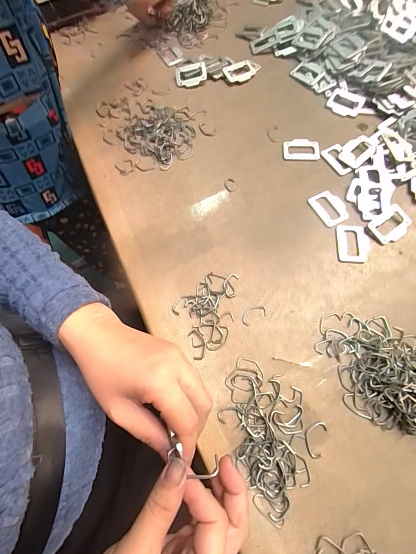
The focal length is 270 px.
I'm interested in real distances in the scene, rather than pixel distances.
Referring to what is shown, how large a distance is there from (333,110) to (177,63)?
0.948 ft

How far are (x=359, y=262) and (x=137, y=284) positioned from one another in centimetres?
28.1

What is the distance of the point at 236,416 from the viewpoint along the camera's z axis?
0.287 meters

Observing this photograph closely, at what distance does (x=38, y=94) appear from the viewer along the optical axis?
15.31 inches

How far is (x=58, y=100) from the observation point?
41.4cm

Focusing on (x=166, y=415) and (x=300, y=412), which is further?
(x=300, y=412)

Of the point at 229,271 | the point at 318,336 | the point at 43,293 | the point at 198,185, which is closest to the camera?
the point at 43,293

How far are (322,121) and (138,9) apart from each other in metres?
0.378

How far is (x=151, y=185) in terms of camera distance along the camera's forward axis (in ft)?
1.315

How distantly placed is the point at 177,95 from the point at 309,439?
0.534m

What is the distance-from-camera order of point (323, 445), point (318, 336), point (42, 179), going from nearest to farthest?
point (323, 445), point (318, 336), point (42, 179)

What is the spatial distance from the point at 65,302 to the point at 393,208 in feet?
1.314

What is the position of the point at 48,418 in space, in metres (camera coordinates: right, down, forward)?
(-0.165, 0.146, 0.284)

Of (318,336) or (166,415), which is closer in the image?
(166,415)

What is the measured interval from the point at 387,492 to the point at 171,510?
224 millimetres

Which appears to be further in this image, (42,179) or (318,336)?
(42,179)

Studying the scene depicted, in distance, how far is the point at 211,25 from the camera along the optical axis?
533 millimetres

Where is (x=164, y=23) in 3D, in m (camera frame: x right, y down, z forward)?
(-0.085, -0.494, 0.534)

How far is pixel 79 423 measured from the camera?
10.01 inches

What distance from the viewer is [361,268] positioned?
34.3cm

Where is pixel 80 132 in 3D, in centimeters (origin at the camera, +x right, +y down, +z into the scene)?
(-20.4, -23.2, 44.1)

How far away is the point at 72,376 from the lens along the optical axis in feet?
0.897

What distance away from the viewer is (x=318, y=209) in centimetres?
37.3
